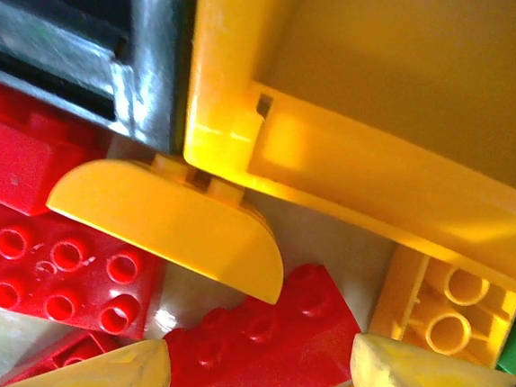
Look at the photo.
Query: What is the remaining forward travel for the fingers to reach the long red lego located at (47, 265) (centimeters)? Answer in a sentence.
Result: Depth-wise, along the approach, the long red lego located at (47, 265) lies in front of the fingers by 1.6 centimeters.
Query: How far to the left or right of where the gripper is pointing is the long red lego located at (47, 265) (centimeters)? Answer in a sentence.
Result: The side offset from the fingertips to the long red lego located at (47, 265) works out to 6.2 centimeters to the left.
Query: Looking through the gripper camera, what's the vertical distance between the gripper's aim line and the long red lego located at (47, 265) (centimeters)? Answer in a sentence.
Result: For the arm to point straight at the long red lego located at (47, 265), its up/down shift in the gripper's own frame is 1.7 centimeters up.
